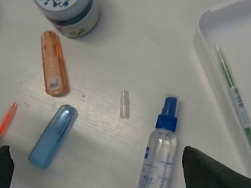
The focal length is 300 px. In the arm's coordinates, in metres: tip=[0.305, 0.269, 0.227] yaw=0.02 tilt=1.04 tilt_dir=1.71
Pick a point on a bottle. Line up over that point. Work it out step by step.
Bottle: at (156, 167)
Where the gripper would land: (139, 160)
Gap right in the picture ≈ 0.021 m
Gap up in the picture ≈ -0.008 m
Picture right, in the arm's axes = (cos(yaw), sin(yaw)) = (cos(0.02), sin(0.02)) = (1.000, 0.020)
Picture up, in the arm's axes = (-sin(yaw), cos(yaw)) = (-0.020, 1.000)
Move = gap right × picture right + gap up × picture up = 0.021 × (1.000, 0.020) + (-0.008) × (-0.020, 1.000) = (0.021, -0.008) m
Goal = tip + move = (0.305, 0.269) + (0.021, -0.008) = (0.326, 0.261) m
Distance to move = √(0.021² + (-0.008)²) = 0.022 m
Lined up before moving (within 0.02 m)? 0.022 ≥ 0.02, so no
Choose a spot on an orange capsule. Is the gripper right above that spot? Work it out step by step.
Orange capsule: at (54, 63)
Where the gripper would land: (139, 160)
Gap right in the picture ≈ -0.103 m
Gap up in the picture ≈ 0.119 m
Picture right, in the arm's axes = (cos(yaw), sin(yaw)) = (cos(0.02), sin(0.02)) = (1.000, 0.020)
Picture up, in the arm's axes = (-sin(yaw), cos(yaw)) = (-0.020, 1.000)
Move = gap right × picture right + gap up × picture up = -0.103 × (1.000, 0.020) + 0.119 × (-0.020, 1.000) = (-0.105, 0.117) m
Goal = tip + move = (0.305, 0.269) + (-0.105, 0.117) = (0.200, 0.386) m
Distance to move = √((-0.105)² + 0.117²) = 0.157 m
Lined up (within 0.02 m)? 0.157 ≥ 0.02, so no
